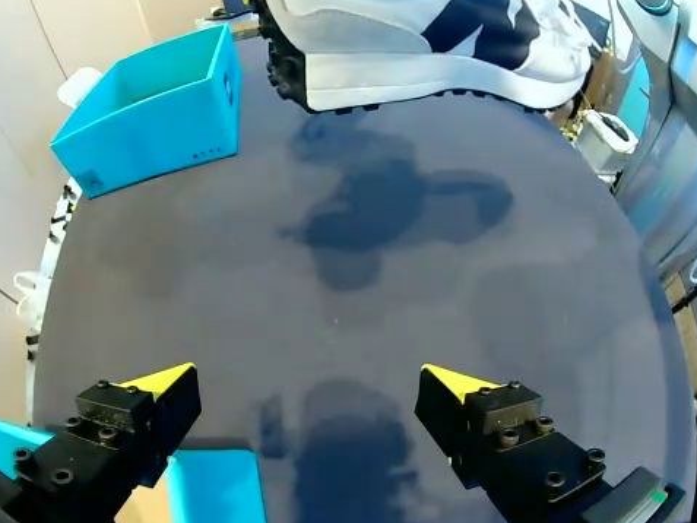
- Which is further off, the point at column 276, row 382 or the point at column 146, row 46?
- The point at column 146, row 46, by depth.
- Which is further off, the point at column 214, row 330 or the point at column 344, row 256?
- The point at column 344, row 256, by depth.
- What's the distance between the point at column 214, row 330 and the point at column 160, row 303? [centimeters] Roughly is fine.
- Approximately 8 centimetres.
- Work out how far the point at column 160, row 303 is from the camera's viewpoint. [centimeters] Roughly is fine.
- About 31 centimetres from the camera.
